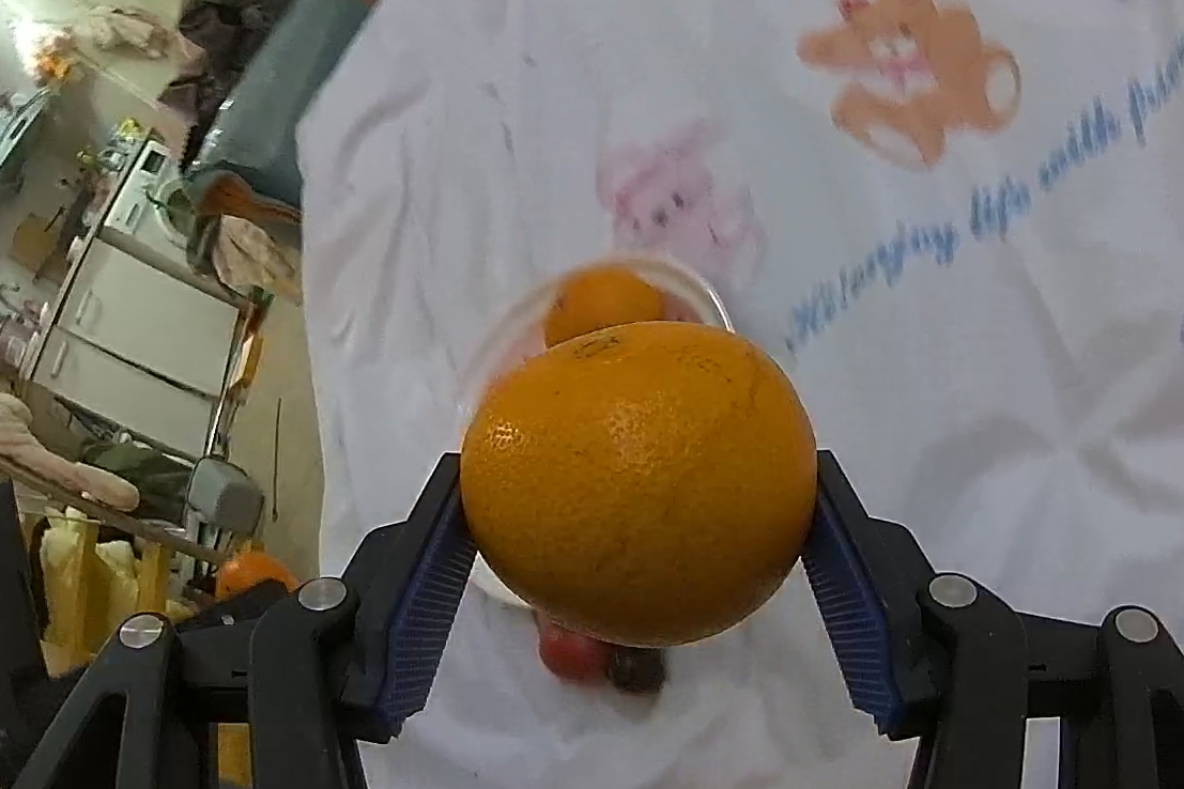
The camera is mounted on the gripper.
How much is the width of the orange seen at (642, 466)? Answer in a sentence. The width across the orange seen at (642, 466) works out to 5.9 cm.
Tell me how far into the scene the orange seen at (642, 466) sits, measured from the camera. Answer in a sentence. From where the picture was taken, the orange seen at (642, 466) is about 9.5 cm away.
